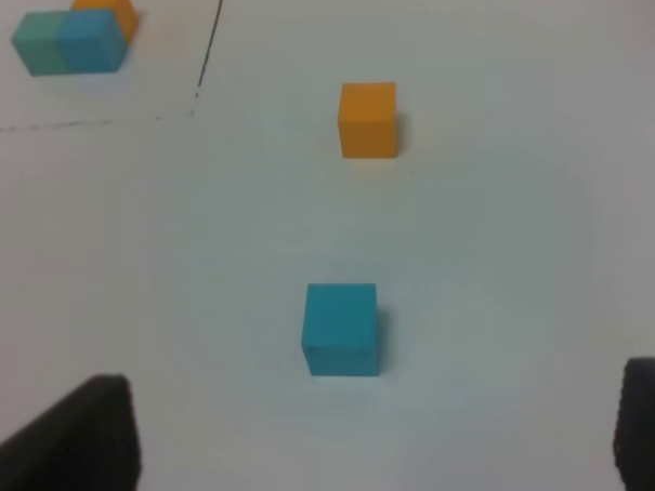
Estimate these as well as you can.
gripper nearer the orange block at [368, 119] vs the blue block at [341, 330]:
the blue block
